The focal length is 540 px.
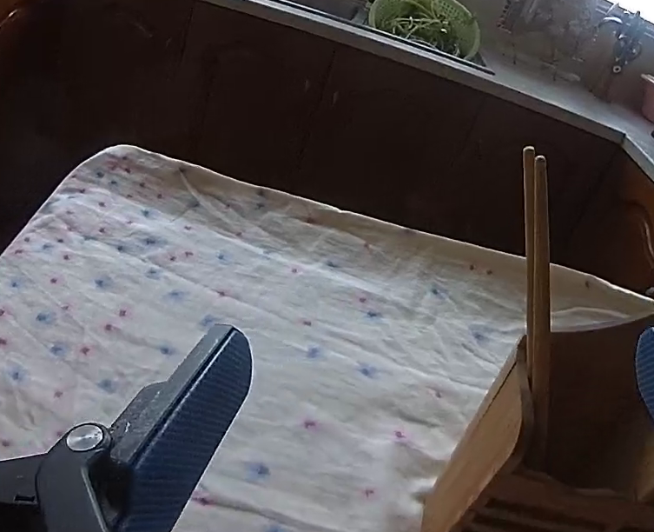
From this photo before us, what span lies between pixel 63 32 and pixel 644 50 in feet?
5.68

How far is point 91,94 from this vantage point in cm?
124.4

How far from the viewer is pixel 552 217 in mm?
1260

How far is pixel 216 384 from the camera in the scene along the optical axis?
4.11 inches

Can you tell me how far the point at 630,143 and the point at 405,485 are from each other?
1.08 meters

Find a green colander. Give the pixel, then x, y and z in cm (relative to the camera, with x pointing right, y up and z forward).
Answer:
(426, 21), at (24.8, 63.9, 128.5)

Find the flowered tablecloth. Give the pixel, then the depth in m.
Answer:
[188, 273], 0.422 m

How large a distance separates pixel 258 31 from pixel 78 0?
492 millimetres

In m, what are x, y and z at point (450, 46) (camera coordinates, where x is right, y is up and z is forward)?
(0.307, 0.563, 1.272)

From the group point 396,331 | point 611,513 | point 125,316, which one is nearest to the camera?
point 611,513

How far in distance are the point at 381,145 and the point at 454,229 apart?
29.1 cm

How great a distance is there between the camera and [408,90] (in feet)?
3.73

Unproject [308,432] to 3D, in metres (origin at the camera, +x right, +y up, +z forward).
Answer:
(-0.015, -0.106, 0.332)

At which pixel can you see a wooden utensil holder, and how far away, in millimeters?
(578, 490), 198 millimeters

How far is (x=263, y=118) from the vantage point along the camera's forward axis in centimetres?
122.7

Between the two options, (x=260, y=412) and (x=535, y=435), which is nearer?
(x=535, y=435)

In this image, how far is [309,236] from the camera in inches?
19.54

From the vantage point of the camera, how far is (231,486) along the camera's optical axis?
0.939 feet

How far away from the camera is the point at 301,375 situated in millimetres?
370

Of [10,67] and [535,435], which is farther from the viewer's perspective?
[10,67]
